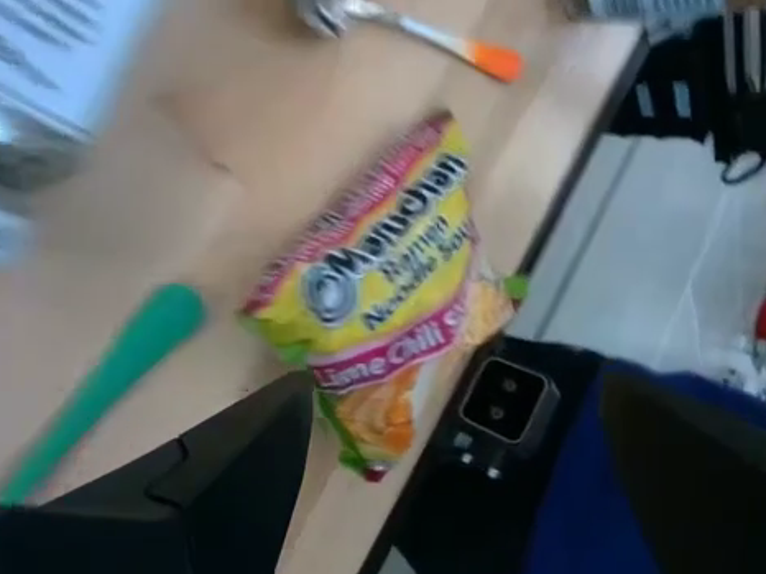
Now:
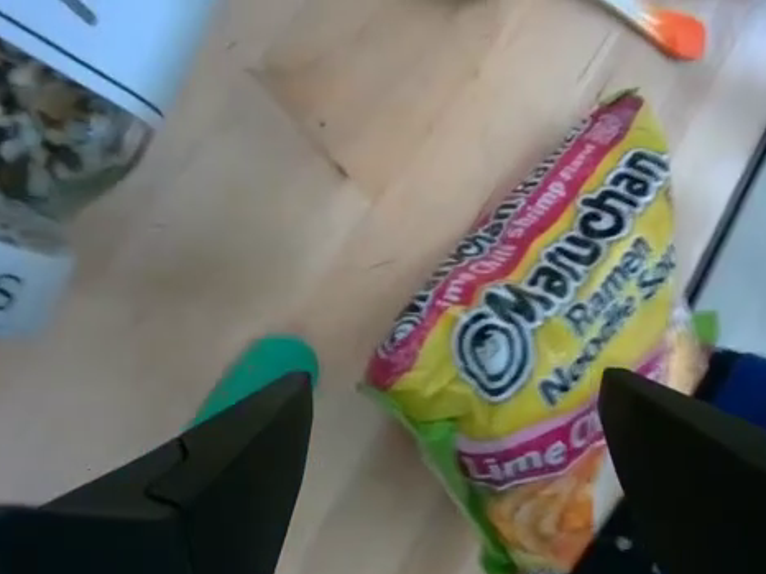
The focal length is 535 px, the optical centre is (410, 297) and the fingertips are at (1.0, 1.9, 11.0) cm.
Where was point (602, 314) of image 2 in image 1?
[409, 269]
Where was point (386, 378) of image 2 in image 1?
[252, 312]
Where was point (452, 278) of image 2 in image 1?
[305, 244]
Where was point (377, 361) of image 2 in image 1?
[247, 301]
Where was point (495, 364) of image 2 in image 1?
[329, 301]
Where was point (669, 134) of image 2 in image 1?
[493, 139]
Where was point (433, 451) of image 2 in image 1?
[290, 366]
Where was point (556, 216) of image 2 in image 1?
[383, 200]
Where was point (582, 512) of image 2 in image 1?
[403, 411]
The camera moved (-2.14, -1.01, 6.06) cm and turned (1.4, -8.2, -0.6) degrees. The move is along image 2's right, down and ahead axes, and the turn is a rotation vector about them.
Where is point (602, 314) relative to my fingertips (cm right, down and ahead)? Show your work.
Same point in image 1: (409, 269)
Lens distortion: small
Corrected for the turn = (409, 269) rotated by (-1.4, 8.2, 0.6) degrees = (486, 282)
Disparity in x = 486 - 602 = -116 px
Pixels from centre = 486 - 410 = 76 px
Depth = (focal length · move right - pixels from centre · move ahead) / disparity = (535 · (-2.14) - 76 · 6.06) / (-116) = (-1144.9 - 460.56) / (-116) = -1605.46 / (-116) = 13.8 cm
Right of the camera = (x - centre x) · depth / focal length = (602 - 410) · 13.8 / 535 = 5.0 cm
Down from the camera = (y - centre y) · depth / focal length = (314 - 297) · 13.8 / 535 = 0.4 cm
Offset = (right, down, depth) - fingertips = (5.0, 0.4, 13.8) - (1.0, 1.9, 11.0) = (4.0, -1.5, 2.8) cm
Would the fingertips close on that exact spot? no
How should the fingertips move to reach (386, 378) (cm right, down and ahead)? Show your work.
Same point in image 1: (252, 312)
Lens distortion: small
Corrected for the turn = (252, 312) rotated by (-1.4, 8.2, 0.6) degrees = (332, 323)
Disparity in y = 323 - 378 = -55 px
Pixels from centre = 323 - 297 = 26 px
Depth = (focal length · move down - pixels from centre · move ahead) / disparity = (535 · (-1.01) - 26 · 6.06) / (-55) = (-540.35 - 157.56) / (-55) = -697.91 / (-55) = 12.7 cm
Right of the camera = (x - centre x) · depth / focal length = (386 - 410) · 12.7 / 535 = -0.6 cm
Down from the camera = (y - centre y) · depth / focal length = (378 - 297) · 12.7 / 535 = 1.9 cm
Offset = (right, down, depth) - fingertips = (-0.6, 1.9, 12.7) - (1.0, 1.9, 11.0) = (-1.6, 0.0, 1.7) cm
Would the fingertips close on that exact spot? no
